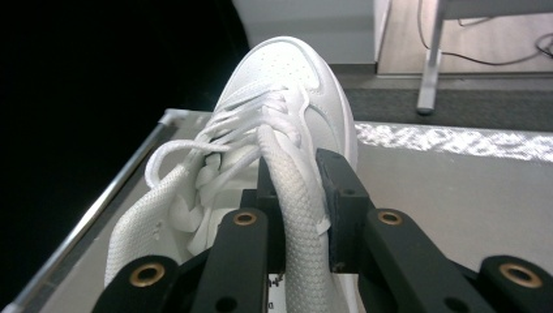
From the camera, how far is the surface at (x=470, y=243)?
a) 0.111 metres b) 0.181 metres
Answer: b
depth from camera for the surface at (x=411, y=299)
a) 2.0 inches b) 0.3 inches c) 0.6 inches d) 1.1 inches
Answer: a
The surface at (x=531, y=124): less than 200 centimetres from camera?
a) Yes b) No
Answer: a
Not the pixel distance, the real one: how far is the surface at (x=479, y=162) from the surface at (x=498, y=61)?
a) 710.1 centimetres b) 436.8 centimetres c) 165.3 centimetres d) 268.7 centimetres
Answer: c
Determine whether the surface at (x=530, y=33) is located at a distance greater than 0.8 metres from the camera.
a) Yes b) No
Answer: a
